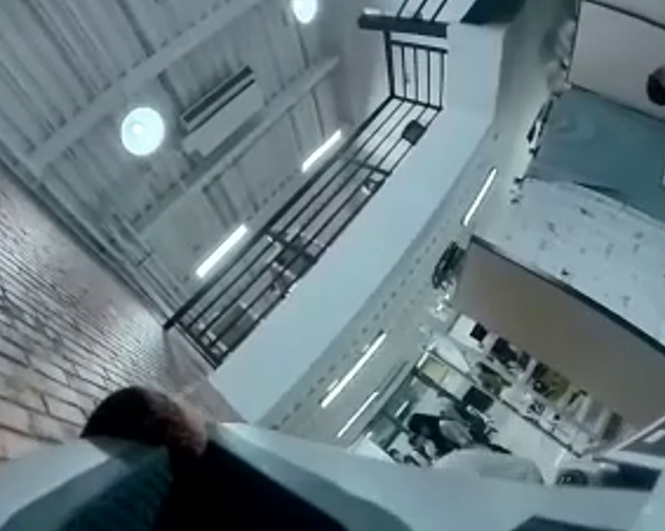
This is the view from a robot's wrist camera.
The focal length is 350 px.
Give me the depth of pixel (471, 290). In m, please. Return JSON. Answer: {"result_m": 2.13}
How much distance separates the camera from pixel (377, 19) (m)? Return JSON. Answer: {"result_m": 4.27}
depth from camera for pixel (200, 29)
In m, please. Return JSON. Answer: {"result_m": 3.99}
Which sits in front relative to the camera, pixel (285, 146) or pixel (379, 233)? Return JSON. Answer: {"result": "pixel (379, 233)"}
is pixel (38, 198) behind pixel (412, 29) depth-wise
Return JSON. Answer: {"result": false}
Calculate the distance from pixel (38, 198) to pixel (285, 146). In m, please. Return JSON. Answer: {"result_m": 4.73}
